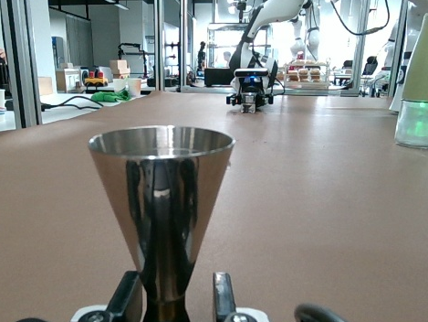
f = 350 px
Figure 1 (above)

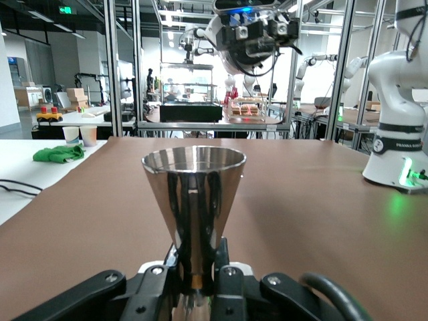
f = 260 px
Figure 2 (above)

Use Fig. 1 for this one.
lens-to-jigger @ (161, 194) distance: 4.1 inches.
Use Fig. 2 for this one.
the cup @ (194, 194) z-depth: 4.2 inches.
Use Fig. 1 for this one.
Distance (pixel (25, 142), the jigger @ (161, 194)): 24.5 inches.
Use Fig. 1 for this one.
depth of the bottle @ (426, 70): 25.0 inches.
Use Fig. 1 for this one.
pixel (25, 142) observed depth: 24.8 inches.
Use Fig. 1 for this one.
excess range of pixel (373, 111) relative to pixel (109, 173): 44.2 inches.
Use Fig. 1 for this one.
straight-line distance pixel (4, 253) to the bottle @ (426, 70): 27.1 inches.
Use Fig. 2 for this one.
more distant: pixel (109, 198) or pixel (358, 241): Pixel (109, 198).
